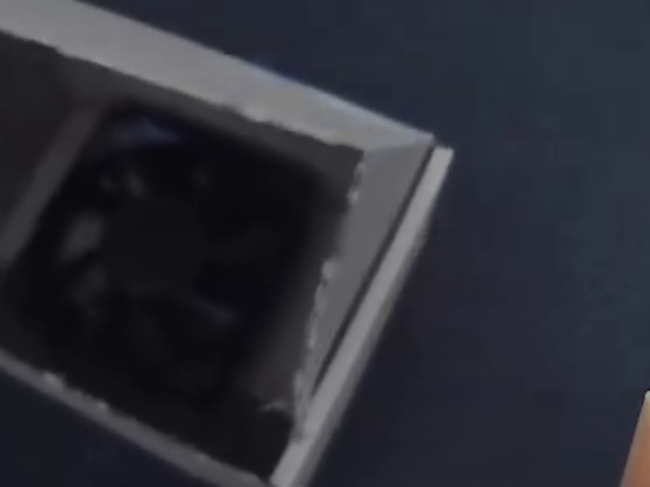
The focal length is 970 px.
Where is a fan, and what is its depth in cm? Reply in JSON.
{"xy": [165, 242], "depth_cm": 39.3}
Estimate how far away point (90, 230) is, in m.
0.40
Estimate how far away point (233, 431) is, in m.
0.37
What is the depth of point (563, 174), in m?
0.41
